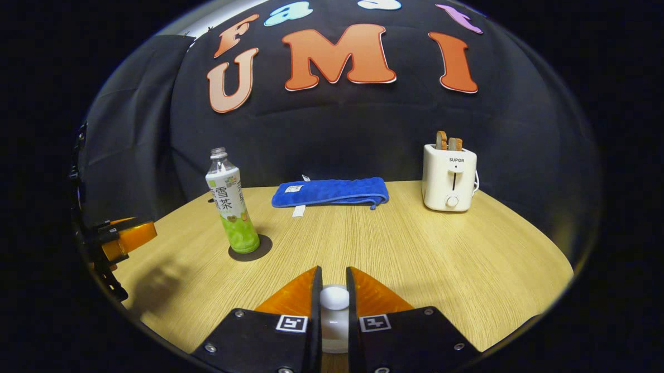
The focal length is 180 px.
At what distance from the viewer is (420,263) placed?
26.7 cm

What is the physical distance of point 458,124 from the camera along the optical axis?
1.970 feet

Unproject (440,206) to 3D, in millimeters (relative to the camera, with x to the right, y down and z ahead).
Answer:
(309, 61, 444)

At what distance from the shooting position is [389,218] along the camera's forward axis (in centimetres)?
46.3

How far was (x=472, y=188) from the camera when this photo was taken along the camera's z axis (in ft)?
1.300

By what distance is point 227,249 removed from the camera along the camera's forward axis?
0.338 meters

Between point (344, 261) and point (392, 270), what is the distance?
0.090 meters

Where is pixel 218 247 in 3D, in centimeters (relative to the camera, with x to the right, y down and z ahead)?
(-27.2, 16.3, 34.6)

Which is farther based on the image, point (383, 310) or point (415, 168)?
point (415, 168)

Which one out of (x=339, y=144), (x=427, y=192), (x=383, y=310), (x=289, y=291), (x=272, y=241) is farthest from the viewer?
(x=339, y=144)

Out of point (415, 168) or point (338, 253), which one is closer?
point (338, 253)

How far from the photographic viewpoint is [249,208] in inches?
22.57

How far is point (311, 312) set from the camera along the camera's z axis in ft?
0.257

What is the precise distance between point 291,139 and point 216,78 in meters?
0.570

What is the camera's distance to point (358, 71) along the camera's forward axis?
569 millimetres

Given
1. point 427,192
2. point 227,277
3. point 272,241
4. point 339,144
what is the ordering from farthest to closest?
point 339,144 > point 427,192 > point 272,241 > point 227,277

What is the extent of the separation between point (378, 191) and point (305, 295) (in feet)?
1.764

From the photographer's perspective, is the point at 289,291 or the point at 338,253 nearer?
the point at 289,291

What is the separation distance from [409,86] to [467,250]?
0.676m

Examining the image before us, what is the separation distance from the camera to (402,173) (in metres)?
0.733

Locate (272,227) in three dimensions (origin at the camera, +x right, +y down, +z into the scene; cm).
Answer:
(-15.5, 12.1, 44.1)

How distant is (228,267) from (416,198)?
600mm

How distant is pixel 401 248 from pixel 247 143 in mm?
756
